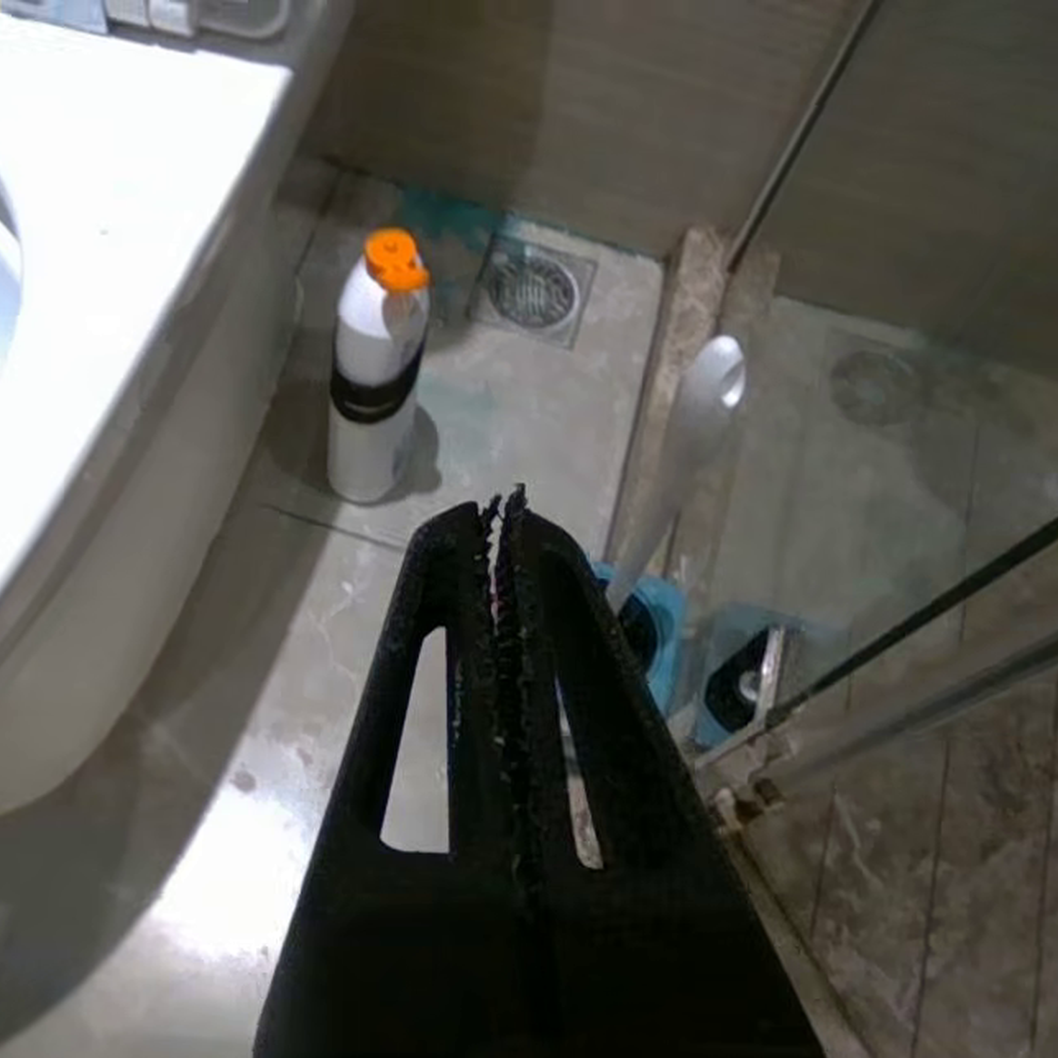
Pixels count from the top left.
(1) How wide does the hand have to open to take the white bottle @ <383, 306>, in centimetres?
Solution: 5.8 cm
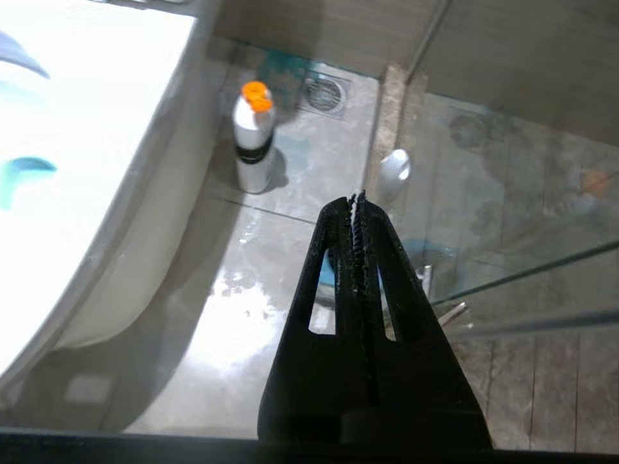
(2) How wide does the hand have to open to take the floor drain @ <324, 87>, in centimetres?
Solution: 9.6 cm
